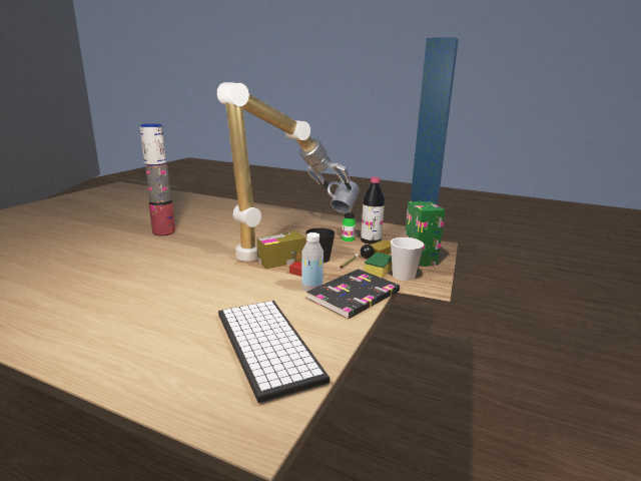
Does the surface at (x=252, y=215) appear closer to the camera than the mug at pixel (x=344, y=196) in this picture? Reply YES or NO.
YES.
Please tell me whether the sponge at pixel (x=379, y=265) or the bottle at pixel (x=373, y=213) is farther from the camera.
bottle
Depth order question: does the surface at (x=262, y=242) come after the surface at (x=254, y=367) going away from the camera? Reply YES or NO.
YES.
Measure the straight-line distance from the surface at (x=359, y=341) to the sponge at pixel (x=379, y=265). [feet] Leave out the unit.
1
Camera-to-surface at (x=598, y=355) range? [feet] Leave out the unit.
7
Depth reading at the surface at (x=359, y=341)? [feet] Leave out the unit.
3
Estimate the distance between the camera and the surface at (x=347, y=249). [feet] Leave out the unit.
4
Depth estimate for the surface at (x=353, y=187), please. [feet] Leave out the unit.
5
